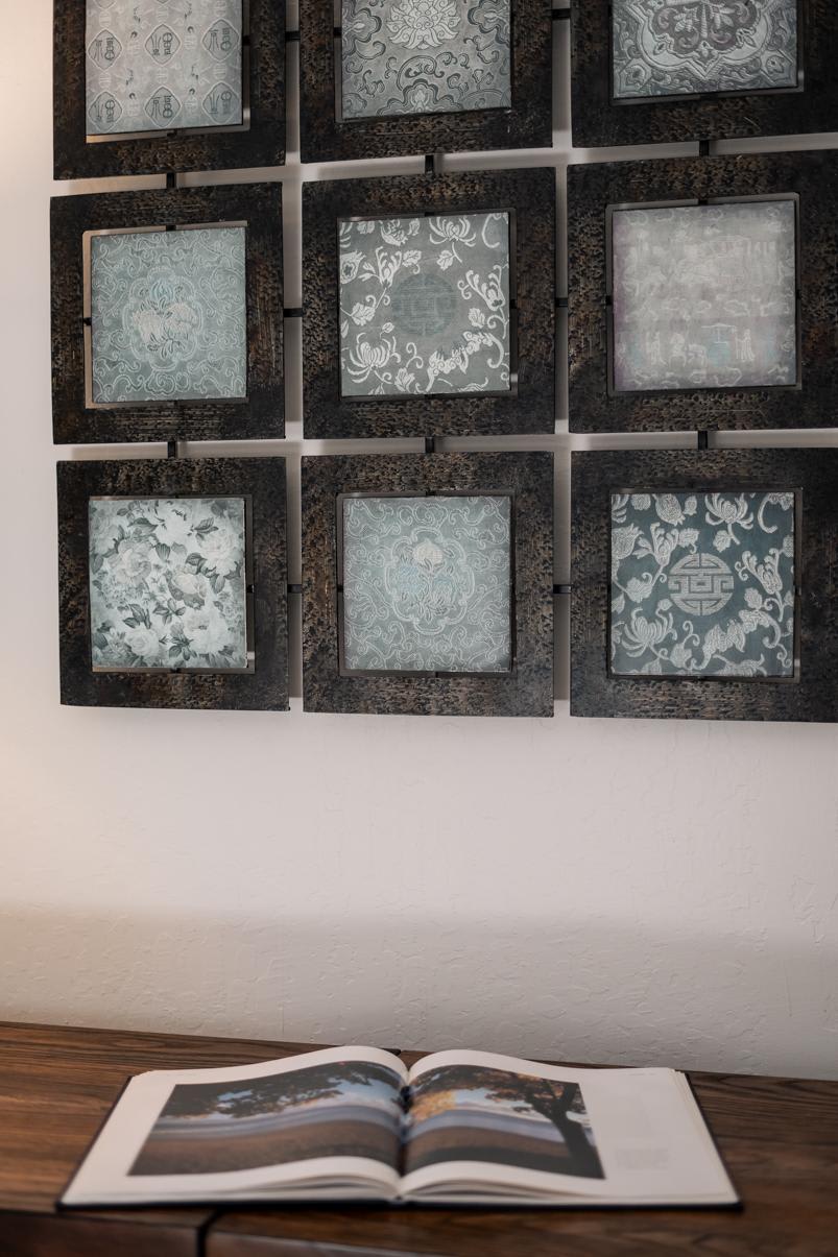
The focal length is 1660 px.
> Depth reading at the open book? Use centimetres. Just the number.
140
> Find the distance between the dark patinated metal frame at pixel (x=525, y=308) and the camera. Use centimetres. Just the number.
161
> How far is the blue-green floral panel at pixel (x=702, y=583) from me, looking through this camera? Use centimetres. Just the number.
158
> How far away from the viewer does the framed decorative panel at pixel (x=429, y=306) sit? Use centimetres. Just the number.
162
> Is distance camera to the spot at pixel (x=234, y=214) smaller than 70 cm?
no
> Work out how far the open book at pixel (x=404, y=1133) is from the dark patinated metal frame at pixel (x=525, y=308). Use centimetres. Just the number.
78
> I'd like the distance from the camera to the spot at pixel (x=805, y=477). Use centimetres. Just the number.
156
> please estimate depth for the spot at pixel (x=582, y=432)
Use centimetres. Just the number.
160
